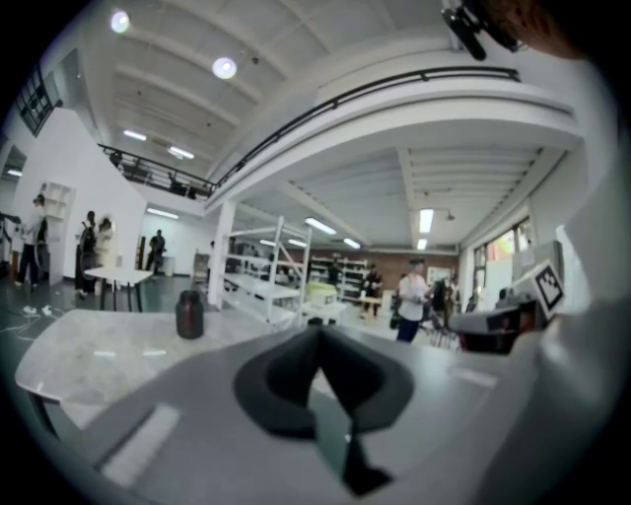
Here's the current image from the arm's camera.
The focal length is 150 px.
<question>How far from the camera would you say pixel x=302, y=295 is? Round it. Write numbers in words.</question>
<answer>two hundred seven centimetres</answer>
<question>Guess how far the cup at x=190, y=314 is from the lens. Round it. Write numbers in words.</question>
<answer>fifty-one centimetres</answer>
<question>Depth of pixel x=263, y=150 from the viewer? Round it. Write numbers in words.</question>
<answer>two hundred seventy-seven centimetres</answer>
